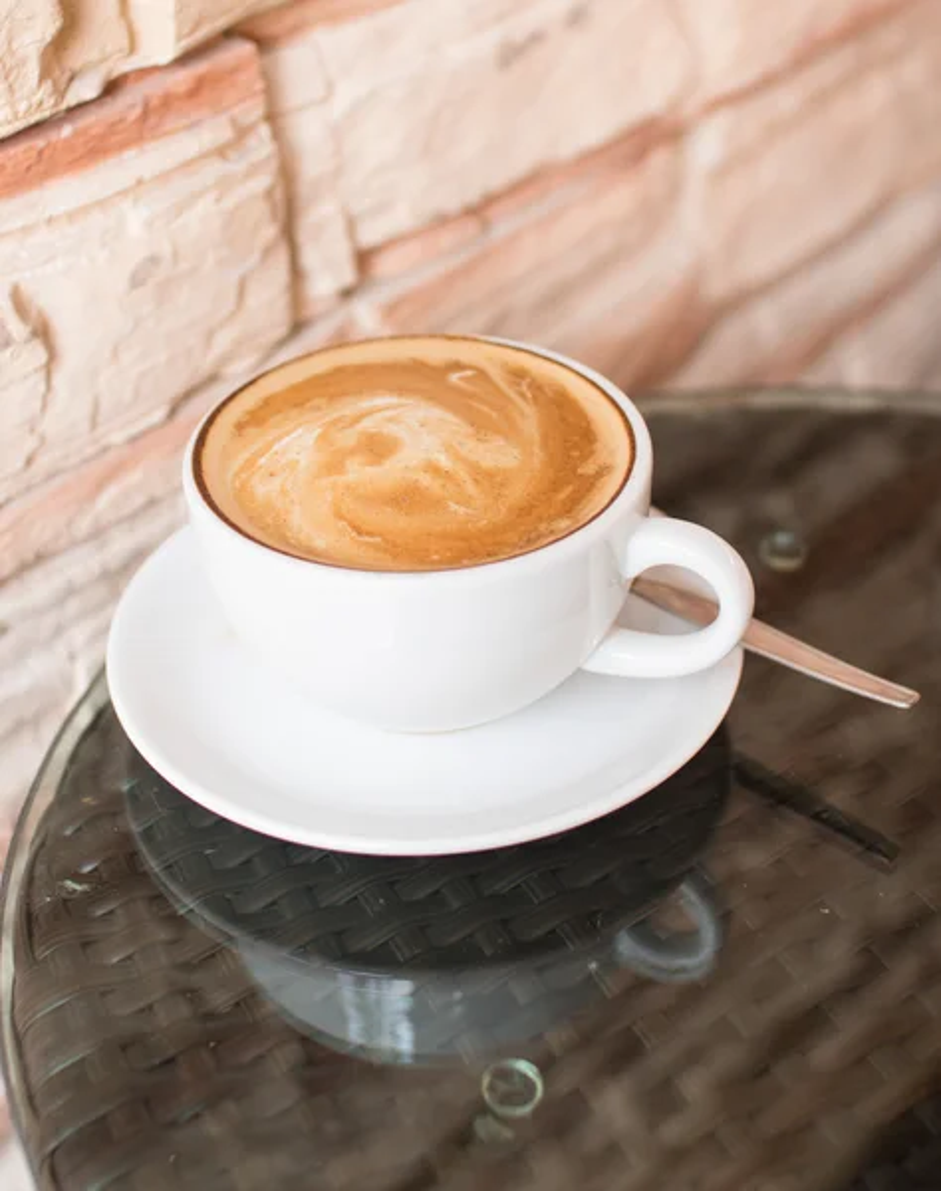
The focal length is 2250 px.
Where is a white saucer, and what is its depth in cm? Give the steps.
Location: (376, 769)
Opposite edges: (114, 703), (673, 769)
Span in pixels = √((673 − 114)² + (769 − 703)²) = 563 px
True span ≈ 13.3 cm
Distance from the camera = focal length × true span / span in pixels = 2250 × 13.3 / 563 = 53.2 cm
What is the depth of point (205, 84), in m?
0.589
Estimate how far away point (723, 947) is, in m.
0.511
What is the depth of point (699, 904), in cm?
52.1
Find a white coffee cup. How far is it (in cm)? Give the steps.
Location: (473, 610)
Opposite edges: (231, 626), (751, 586)
Span in pixels = √((751 − 231)² + (626 − 586)²) = 522 px
True span ≈ 11.9 cm
Distance from the camera = focal length × true span / span in pixels = 2250 × 11.9 / 522 = 51.3 cm
